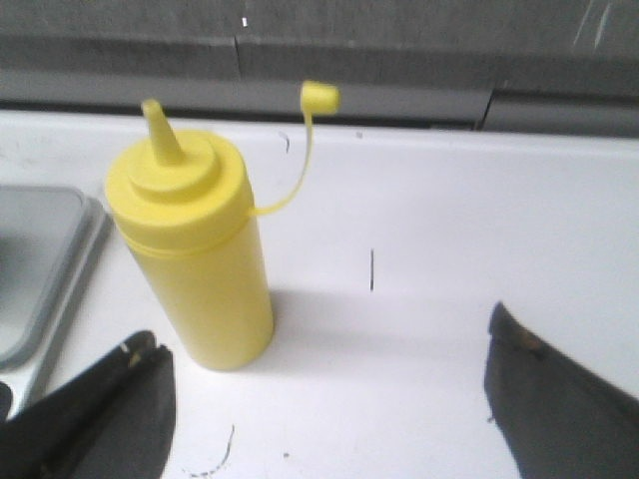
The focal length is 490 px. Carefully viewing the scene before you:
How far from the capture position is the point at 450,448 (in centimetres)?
29.9

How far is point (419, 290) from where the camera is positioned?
366 mm

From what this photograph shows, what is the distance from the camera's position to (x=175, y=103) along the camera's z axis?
1.560ft

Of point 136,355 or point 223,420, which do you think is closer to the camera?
point 136,355

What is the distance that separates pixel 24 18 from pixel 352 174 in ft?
1.026

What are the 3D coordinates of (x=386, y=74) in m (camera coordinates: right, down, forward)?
(0.060, -0.131, 0.421)

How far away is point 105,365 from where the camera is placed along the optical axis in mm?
93

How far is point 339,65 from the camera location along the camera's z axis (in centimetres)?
41.7

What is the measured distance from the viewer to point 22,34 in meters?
0.411

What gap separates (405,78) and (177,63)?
0.646ft

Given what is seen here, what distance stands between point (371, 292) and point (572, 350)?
0.141 meters

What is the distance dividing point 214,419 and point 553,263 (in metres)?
0.273

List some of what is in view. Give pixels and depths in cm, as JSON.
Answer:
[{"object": "tether", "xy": [319, 98], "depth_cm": 16.4}, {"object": "bottle", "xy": [195, 250], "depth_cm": 21.2}]

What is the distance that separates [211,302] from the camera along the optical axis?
0.250 meters

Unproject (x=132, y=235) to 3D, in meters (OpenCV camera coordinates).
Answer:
(-0.077, 0.003, 0.208)

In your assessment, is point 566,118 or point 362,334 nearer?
point 362,334

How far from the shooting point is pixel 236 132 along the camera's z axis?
1.553 feet

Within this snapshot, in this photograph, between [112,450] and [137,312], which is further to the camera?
[137,312]
